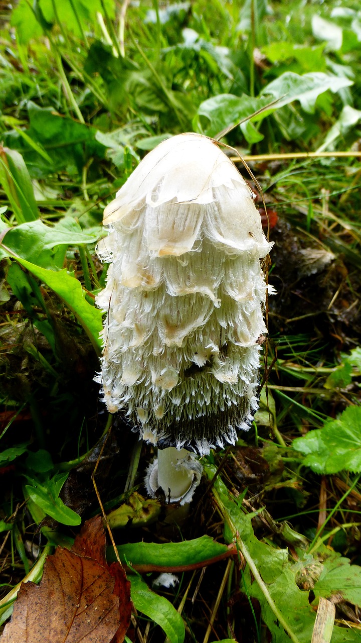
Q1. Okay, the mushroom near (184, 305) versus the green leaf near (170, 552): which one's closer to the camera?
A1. The mushroom.

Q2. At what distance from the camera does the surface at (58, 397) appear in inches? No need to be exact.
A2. 9 inches.

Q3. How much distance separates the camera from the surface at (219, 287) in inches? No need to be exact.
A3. 6 inches.

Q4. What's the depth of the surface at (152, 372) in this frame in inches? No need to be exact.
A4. 6 inches.

